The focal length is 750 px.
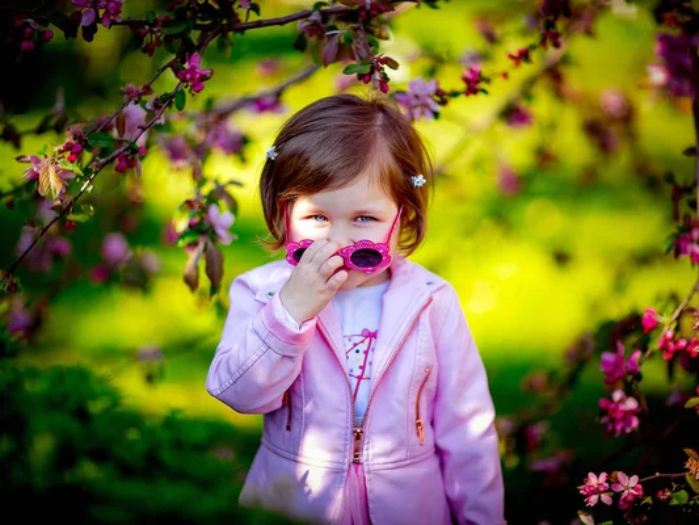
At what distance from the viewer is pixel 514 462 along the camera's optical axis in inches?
106

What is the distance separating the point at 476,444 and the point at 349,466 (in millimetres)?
325

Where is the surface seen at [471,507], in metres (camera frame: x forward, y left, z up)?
(1.83, -0.30, -0.60)

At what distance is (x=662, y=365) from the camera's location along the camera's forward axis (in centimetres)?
313

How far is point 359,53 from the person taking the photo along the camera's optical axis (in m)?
1.95

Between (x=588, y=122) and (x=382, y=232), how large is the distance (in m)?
2.60

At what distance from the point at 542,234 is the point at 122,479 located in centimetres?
310

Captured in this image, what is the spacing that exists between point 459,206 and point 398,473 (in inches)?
95.3

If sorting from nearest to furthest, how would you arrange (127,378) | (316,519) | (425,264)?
(316,519)
(127,378)
(425,264)

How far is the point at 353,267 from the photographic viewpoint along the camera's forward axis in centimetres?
169

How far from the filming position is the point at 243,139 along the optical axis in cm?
278

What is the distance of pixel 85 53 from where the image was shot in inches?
169

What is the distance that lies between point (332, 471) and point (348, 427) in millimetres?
110

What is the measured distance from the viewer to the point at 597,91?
441 cm

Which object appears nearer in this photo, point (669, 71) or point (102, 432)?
point (102, 432)

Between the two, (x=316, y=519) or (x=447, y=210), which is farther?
(x=447, y=210)

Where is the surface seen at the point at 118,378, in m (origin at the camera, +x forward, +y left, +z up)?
(2.99, 0.93, -0.47)

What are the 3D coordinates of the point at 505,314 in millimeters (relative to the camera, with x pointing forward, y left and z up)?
(3479, -723, -240)

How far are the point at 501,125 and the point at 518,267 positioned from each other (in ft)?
3.39

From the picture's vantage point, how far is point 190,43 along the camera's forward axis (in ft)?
6.27

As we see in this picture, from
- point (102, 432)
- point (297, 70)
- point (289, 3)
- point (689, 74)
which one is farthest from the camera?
point (289, 3)

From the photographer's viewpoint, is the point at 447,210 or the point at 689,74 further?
the point at 447,210

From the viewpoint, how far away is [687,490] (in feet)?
7.11
